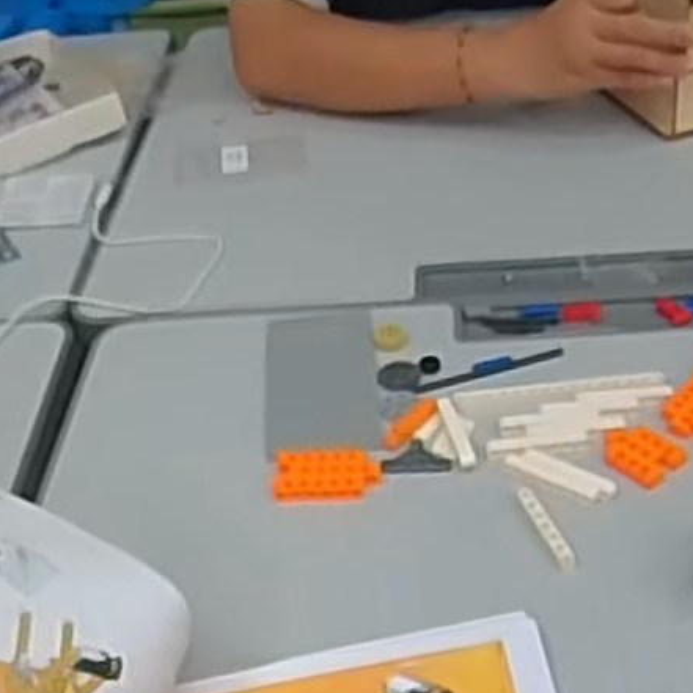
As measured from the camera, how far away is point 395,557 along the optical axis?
622 millimetres

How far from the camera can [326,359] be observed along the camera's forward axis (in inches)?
29.46

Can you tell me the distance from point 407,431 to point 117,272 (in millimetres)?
275

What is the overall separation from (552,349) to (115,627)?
0.335 metres

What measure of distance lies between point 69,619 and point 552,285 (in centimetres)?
40.5

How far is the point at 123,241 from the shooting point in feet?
2.936

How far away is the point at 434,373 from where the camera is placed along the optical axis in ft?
2.385

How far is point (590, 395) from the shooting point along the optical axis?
0.688 meters

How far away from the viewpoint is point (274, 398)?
72.2 centimetres

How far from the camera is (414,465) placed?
66.5 centimetres

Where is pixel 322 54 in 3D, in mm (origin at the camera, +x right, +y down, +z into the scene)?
(-18, -232, 995)

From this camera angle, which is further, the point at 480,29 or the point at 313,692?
the point at 480,29

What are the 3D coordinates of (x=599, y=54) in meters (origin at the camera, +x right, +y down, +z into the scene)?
(0.180, -0.208, 0.878)

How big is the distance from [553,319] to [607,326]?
0.033 meters

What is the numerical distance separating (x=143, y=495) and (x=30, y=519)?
0.427 ft

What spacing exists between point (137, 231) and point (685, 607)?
49.0 cm

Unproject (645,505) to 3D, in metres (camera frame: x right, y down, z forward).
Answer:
(0.149, 0.079, 0.618)

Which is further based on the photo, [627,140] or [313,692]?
[627,140]

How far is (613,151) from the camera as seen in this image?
3.057 feet

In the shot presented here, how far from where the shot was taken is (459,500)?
2.104 feet
